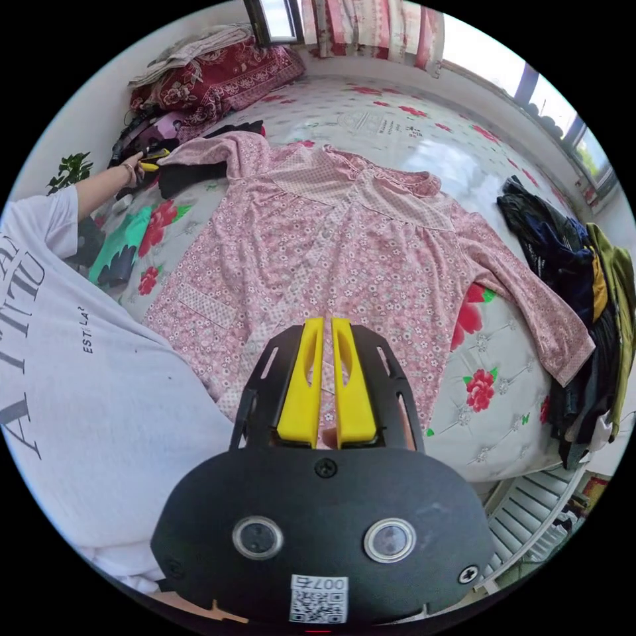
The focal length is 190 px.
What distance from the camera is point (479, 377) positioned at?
0.238m

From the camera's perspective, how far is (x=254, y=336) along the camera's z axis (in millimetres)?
253

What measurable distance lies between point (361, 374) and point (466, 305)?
0.310 meters

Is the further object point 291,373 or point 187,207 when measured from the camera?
point 187,207

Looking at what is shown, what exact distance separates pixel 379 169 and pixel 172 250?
49.9cm

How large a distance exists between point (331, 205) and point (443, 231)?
0.217 metres

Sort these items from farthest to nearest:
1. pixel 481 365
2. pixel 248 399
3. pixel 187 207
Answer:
pixel 187 207 → pixel 481 365 → pixel 248 399

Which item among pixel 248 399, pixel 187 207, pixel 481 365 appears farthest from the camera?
pixel 187 207

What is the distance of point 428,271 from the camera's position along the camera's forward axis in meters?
0.271

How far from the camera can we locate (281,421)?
0.062 meters

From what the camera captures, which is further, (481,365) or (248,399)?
(481,365)

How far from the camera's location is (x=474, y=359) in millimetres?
245

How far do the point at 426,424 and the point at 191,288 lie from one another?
459 mm

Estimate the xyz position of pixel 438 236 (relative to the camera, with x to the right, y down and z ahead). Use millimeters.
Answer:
(223, -159, 277)

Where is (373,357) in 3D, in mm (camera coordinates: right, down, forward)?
(27, 16, 85)

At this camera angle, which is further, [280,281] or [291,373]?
[280,281]

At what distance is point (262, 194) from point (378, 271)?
0.936ft

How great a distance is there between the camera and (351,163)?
0.308m

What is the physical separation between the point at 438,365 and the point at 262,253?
1.089 feet

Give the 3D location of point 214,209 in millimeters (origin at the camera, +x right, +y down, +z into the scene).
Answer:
(-235, -263, 344)

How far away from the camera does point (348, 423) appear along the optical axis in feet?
0.200

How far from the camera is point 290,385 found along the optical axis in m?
0.076

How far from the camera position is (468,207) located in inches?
12.14
